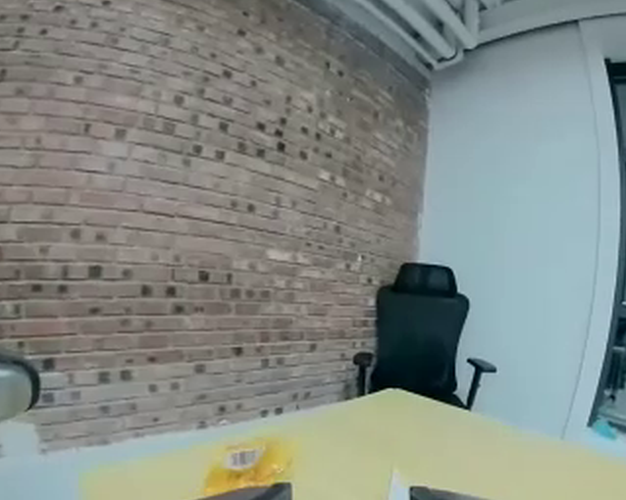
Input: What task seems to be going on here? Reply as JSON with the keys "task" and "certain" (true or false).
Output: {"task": "possibly reaching for the yellow wrapper on the table", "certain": false}
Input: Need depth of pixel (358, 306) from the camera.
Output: 157 cm.
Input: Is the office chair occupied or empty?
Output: Empty
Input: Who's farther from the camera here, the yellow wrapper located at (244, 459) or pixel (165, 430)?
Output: Pixel (165, 430).
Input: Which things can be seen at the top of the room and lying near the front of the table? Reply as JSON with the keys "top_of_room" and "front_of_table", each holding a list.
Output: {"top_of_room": ["white pipes"], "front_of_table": ["yellow wrapper with a white label"]}
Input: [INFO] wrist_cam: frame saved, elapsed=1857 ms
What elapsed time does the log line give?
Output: 1857 ms
